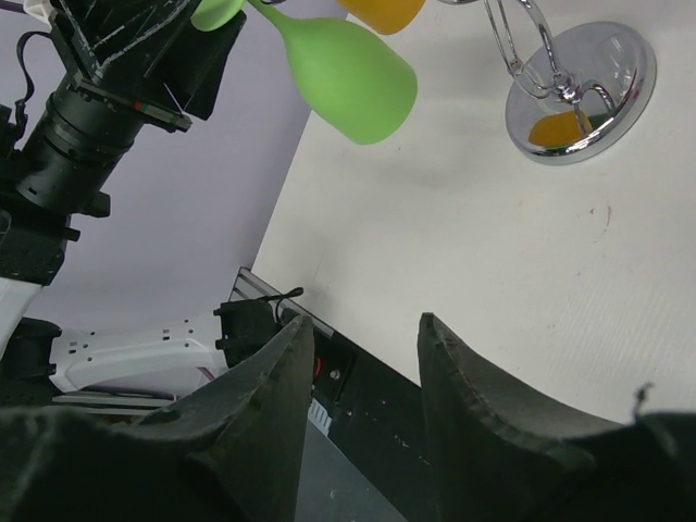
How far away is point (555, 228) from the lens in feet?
1.481

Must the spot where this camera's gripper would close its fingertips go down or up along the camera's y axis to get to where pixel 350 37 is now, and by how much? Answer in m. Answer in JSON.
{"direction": "up", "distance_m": 0.187}

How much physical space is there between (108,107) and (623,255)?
419 millimetres

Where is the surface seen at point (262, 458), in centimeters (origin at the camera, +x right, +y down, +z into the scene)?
(-1.4, 3.2, 7.5)

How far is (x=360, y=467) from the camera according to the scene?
56.9cm

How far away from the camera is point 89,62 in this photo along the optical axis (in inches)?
11.99

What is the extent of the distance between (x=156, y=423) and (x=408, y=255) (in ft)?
1.778

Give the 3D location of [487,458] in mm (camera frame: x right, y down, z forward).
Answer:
(19, 26, 61)

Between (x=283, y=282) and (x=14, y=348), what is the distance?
0.386 m

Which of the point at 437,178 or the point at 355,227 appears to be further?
the point at 355,227

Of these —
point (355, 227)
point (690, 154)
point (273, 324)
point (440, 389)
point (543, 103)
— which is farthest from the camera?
point (355, 227)

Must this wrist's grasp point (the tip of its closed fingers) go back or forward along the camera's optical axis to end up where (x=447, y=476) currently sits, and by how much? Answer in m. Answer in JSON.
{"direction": "back", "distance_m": 0.057}

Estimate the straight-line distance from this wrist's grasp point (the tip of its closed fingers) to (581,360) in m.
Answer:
0.328

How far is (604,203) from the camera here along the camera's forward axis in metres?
0.420

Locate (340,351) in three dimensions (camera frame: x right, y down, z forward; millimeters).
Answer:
(-9, 125, 645)

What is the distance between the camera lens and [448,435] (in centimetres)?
8.9

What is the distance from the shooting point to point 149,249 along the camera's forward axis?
84.8 centimetres

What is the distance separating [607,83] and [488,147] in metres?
0.141

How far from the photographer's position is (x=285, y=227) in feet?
2.825

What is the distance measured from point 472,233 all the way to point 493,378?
17.96 inches

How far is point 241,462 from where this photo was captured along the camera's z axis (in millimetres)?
64

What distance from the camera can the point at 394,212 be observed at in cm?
64.0

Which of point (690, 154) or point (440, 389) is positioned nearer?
point (440, 389)

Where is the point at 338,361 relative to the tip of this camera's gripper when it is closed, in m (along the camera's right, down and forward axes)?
(-0.018, 0.119, 0.496)

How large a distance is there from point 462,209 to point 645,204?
0.199 meters

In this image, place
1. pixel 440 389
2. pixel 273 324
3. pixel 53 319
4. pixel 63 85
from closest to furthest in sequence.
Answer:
pixel 440 389 → pixel 63 85 → pixel 273 324 → pixel 53 319
